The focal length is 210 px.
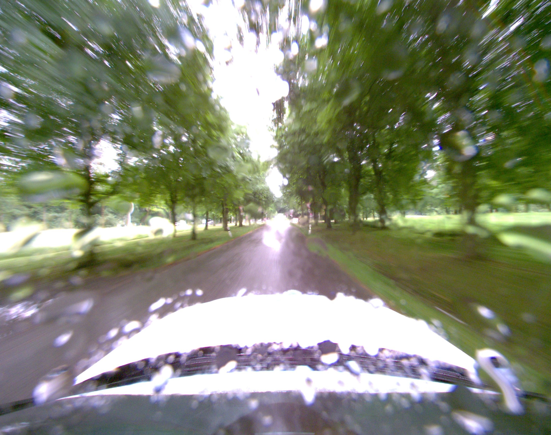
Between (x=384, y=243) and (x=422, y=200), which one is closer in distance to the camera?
(x=384, y=243)

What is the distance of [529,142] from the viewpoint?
407 inches

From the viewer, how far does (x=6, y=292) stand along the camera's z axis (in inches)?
203

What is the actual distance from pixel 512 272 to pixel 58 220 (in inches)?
4243

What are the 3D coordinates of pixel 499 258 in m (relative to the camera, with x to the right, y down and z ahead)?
(7.13, 1.34, 6.68)

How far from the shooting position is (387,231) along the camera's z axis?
739 inches

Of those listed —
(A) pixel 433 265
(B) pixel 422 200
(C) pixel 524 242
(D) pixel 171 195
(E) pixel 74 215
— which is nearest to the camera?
(A) pixel 433 265

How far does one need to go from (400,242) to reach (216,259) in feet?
33.0

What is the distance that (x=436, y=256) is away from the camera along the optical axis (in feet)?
23.9

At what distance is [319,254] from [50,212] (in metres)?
108

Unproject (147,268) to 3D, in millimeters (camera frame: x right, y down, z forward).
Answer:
(-4751, 1855, 7420)

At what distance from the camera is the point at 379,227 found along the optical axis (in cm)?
2253

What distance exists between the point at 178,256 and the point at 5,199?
34.2 ft

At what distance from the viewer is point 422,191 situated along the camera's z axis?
59.2ft

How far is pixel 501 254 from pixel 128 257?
47.4ft

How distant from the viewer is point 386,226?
20504mm

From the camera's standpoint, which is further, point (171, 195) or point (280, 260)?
point (171, 195)

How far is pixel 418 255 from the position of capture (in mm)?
7739

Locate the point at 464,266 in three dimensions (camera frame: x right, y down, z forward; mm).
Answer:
(5382, 1432, 6007)

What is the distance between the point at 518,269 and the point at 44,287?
12354mm

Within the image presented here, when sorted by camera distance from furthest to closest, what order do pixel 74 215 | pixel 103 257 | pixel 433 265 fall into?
1. pixel 74 215
2. pixel 103 257
3. pixel 433 265

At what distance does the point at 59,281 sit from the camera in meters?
5.87

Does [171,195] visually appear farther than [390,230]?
Yes
